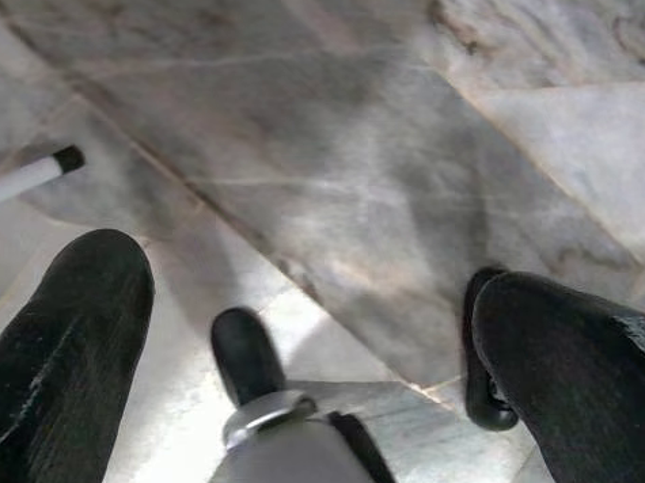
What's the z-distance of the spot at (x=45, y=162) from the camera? 57.3 cm
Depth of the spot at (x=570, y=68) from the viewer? 70.8 cm
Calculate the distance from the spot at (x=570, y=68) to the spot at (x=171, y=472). 68.5 cm
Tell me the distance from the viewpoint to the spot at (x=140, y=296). 9.4 cm
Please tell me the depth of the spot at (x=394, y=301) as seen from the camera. 66.2 cm
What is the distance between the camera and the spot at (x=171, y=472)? 61.5 cm
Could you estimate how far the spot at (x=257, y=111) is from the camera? 64.2 cm
